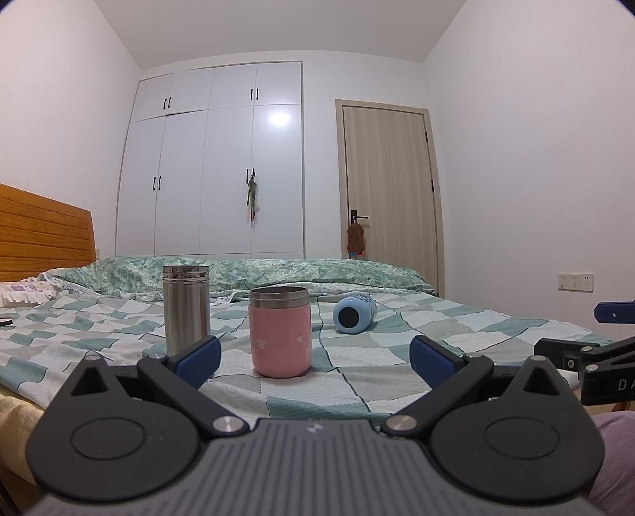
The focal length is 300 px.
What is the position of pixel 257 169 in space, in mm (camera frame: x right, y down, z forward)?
(-529, -801, 2368)

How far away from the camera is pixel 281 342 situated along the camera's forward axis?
357 mm

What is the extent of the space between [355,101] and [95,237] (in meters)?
2.601

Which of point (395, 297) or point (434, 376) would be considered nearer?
point (434, 376)

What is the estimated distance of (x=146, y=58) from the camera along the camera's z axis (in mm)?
2097

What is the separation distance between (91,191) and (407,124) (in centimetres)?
287.9

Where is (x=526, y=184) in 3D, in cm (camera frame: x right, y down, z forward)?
(125.8, -49.5, 145.3)

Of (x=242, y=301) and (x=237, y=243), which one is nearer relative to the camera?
(x=242, y=301)

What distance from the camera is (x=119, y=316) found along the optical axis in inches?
28.79

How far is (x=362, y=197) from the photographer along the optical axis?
8.046 ft

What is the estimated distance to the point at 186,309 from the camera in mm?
336

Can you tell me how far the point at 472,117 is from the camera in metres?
1.915

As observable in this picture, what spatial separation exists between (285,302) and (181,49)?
3.114 meters

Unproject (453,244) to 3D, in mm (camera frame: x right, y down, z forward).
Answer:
(1161, -179, 2415)

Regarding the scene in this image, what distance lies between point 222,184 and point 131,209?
2.948 ft

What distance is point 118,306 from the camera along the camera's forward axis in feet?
2.784

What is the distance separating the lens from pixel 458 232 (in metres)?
2.315

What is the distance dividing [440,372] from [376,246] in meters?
2.393

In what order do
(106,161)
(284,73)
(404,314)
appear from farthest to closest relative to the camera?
(284,73), (106,161), (404,314)

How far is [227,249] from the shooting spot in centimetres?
233.4

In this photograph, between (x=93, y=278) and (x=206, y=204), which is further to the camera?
(x=206, y=204)

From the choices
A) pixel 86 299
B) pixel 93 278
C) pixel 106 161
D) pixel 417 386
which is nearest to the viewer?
pixel 417 386

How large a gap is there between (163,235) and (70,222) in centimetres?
87.9
